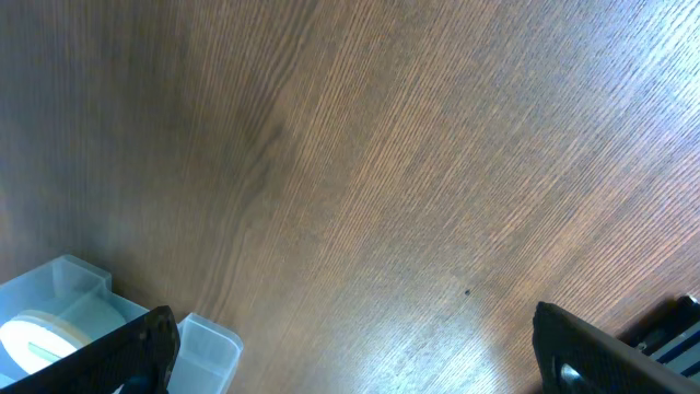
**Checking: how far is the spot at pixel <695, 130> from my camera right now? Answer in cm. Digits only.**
21.0

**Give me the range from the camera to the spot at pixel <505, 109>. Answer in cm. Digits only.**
23.1

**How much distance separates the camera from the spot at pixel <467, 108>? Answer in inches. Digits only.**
9.3

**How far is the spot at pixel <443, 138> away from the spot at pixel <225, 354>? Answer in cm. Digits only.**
33.9

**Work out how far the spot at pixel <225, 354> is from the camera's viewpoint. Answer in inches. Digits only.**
15.8

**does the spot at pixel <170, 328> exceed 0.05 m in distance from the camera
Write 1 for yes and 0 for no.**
1

